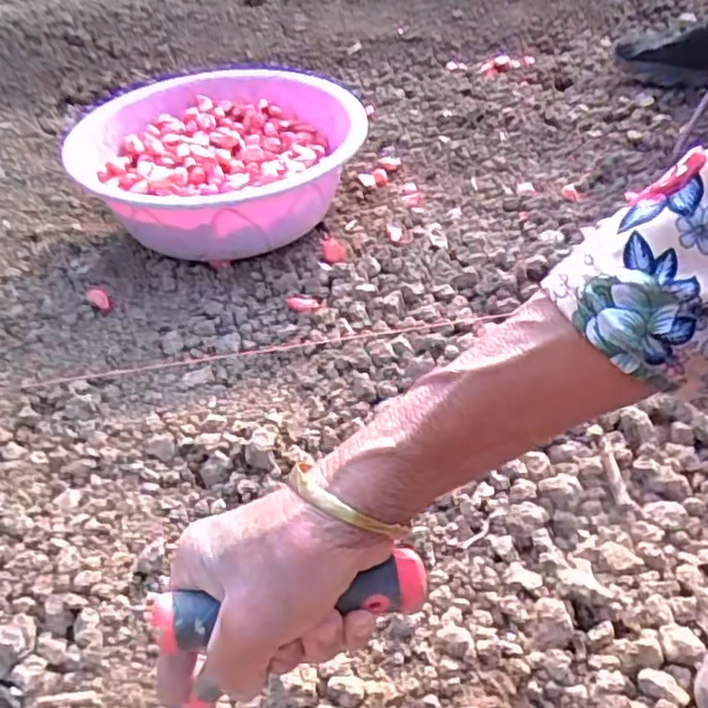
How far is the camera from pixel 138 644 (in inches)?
20.23

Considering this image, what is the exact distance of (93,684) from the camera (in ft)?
1.618

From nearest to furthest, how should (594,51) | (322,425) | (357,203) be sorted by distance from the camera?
1. (322,425)
2. (357,203)
3. (594,51)

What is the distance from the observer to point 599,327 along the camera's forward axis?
0.871 ft

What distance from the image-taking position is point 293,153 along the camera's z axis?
3.093ft

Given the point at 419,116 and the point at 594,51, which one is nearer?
the point at 419,116

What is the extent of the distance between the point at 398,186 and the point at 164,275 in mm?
376

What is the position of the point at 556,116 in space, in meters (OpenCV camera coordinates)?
(0.342, -0.402, 1.172)

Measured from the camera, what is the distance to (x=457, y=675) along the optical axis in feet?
1.568

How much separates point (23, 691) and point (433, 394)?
0.401 metres

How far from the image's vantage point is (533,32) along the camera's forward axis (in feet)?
4.763

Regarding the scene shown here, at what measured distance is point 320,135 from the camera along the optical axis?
3.226ft

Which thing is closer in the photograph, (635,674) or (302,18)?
(635,674)

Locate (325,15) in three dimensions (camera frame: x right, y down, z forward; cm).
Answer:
(-6.0, -71.1, 146.0)

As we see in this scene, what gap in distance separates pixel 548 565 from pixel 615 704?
11.0 centimetres

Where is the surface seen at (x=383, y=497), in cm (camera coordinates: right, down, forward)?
(1.2, 5.6, 27.3)

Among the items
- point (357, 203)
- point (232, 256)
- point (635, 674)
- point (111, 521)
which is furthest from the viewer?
point (357, 203)

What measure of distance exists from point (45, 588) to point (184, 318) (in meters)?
0.340

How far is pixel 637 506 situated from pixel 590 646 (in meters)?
0.134

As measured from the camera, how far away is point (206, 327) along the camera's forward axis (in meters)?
0.775

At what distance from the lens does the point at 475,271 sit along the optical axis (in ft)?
2.713

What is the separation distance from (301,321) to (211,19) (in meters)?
0.964

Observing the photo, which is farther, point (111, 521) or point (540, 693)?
point (111, 521)
